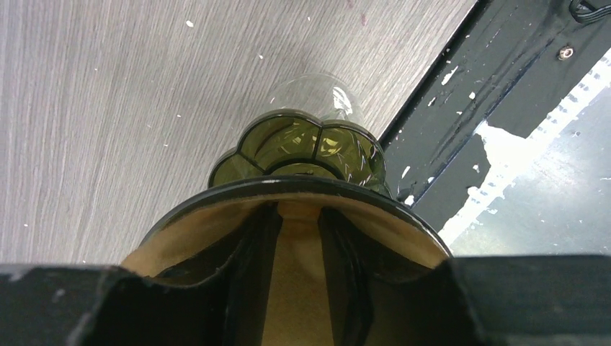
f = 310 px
What depth does the camera see the spot at 47,208 at? (in cm) Reply in plain English. Around 34.3 cm.
Need the closer of the spot at 242,42 and the spot at 255,187 to the camera. Reply in plain English. Closer: the spot at 255,187
which one is more distant the spot at 328,54 or the spot at 172,251
Reply in plain English. The spot at 328,54, I'd say.
Depth of the spot at 176,132 from the viewer? (in cm) Reply in plain English. The camera is 29.6 cm from the spot at 176,132.
Quick one: depth of the spot at 122,154? (in cm) Reply in plain English. I'd say 30.9 cm.
